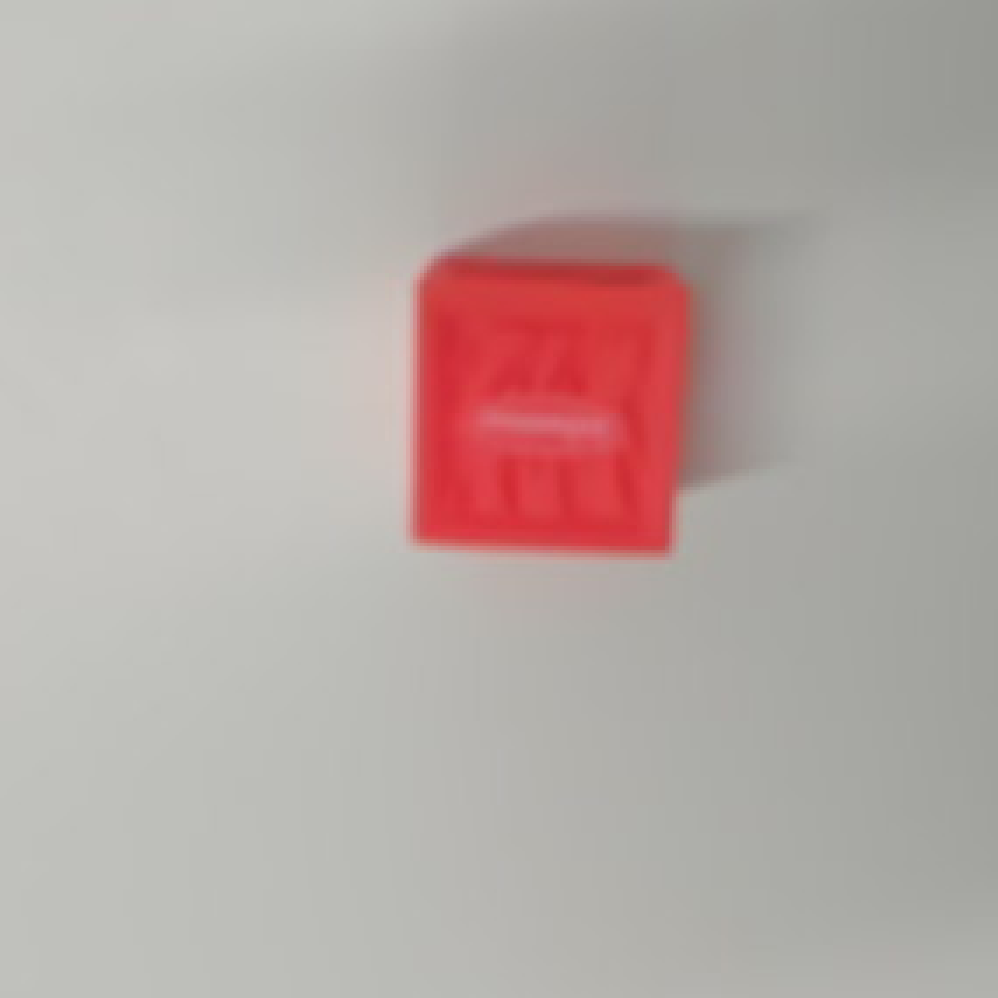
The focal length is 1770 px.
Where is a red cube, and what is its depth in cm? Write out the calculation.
Location: (548, 358)
Endpoints: (420, 400), (679, 411)
Apparent span = sqrt((679 - 420)^2 + (411 - 400)^2) = 259 px
Real span: about 5.2 cm
Distance from the camera = focal length * real span / apparent span = 1770 * 5.2 / 259 = 35.5 cm
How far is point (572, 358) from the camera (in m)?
0.35
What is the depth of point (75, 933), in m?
0.45
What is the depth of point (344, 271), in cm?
39.9
